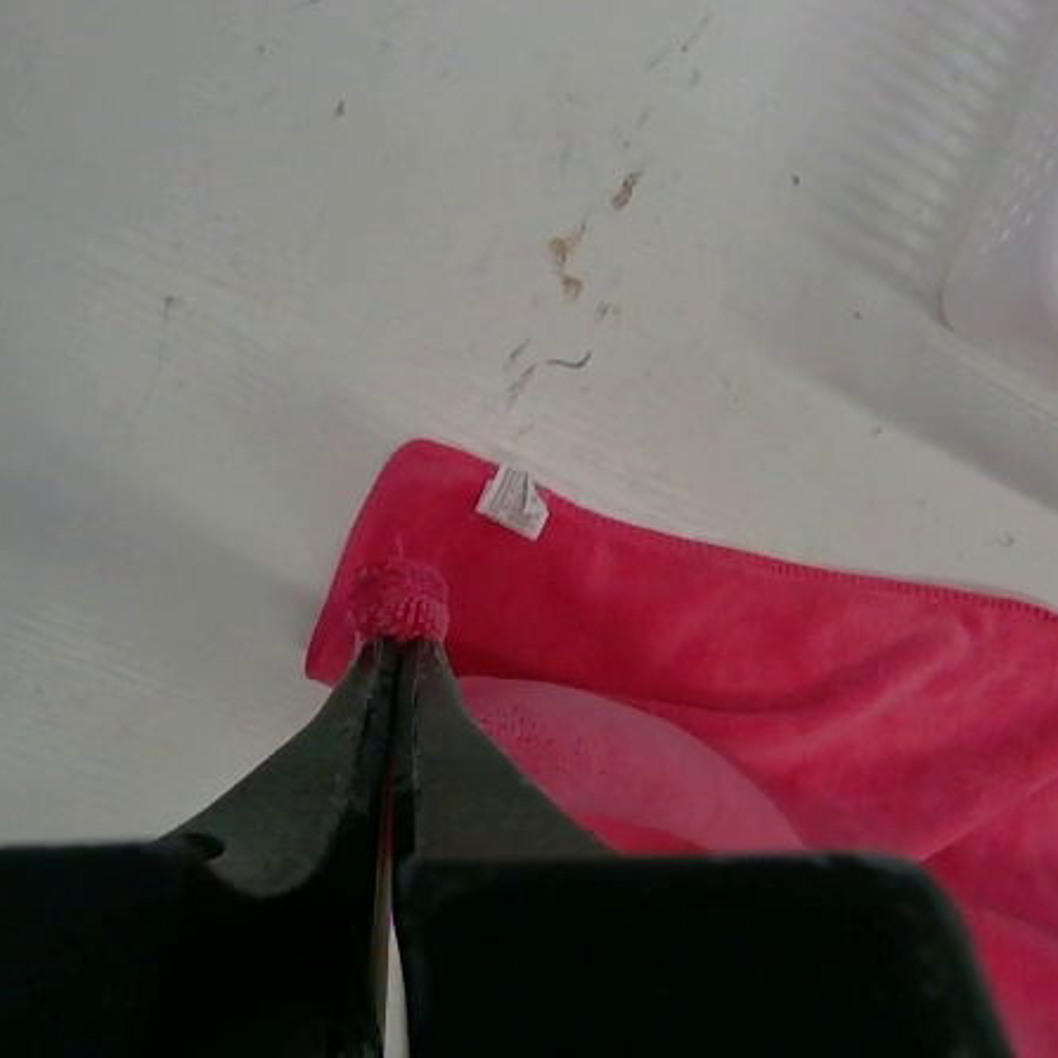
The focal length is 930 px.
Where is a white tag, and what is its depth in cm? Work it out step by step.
Position in the image: (514, 502)
Edge pixels: (489, 486), (548, 515)
Apparent span = √((548 − 489)² + (515 − 486)²) = 66 px
True span ≈ 2.4 cm
Distance = focal length × true span ÷ apparent span = 930 × 2.4 ÷ 66 = 33.8 cm
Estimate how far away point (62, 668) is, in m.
0.313
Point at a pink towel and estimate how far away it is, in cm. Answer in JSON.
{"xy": [704, 697], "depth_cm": 34.8}
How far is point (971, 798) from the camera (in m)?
0.365
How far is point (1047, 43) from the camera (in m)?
0.366
